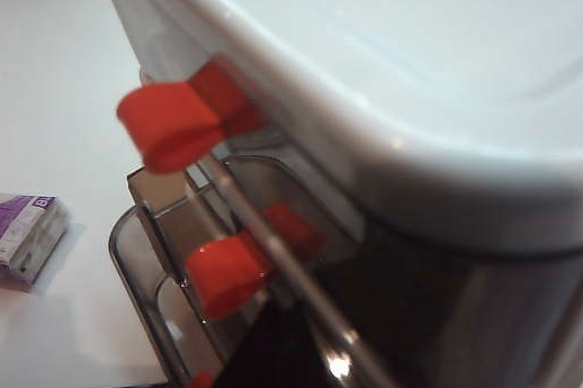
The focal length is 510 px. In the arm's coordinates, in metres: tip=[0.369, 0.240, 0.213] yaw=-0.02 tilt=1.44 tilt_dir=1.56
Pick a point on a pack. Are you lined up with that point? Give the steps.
Pack: at (11, 240)
Going straight down, the gripper lands: below the picture
Offset right in the picture ≈ -0.193 m
Offset up in the picture ≈ 0.143 m
Picture right, in the arm's axes = (cos(yaw), sin(yaw)) = (cos(-0.02), sin(-0.02)) = (1.000, -0.020)
Picture up, in the arm's axes = (-sin(yaw), cos(yaw)) = (0.020, 1.000)
Move = offset right × picture right + offset up × picture up = -0.193 × (1.000, -0.020) + 0.143 × (0.020, 1.000) = (-0.190, 0.147) m
Target = tip + move = (0.369, 0.240) + (-0.190, 0.147) = (0.179, 0.387) m
Length of the move = √((-0.190)² + 0.147²) = 0.240 m
Lined up (within 0.02 m)? 0.240 ≥ 0.02, so no
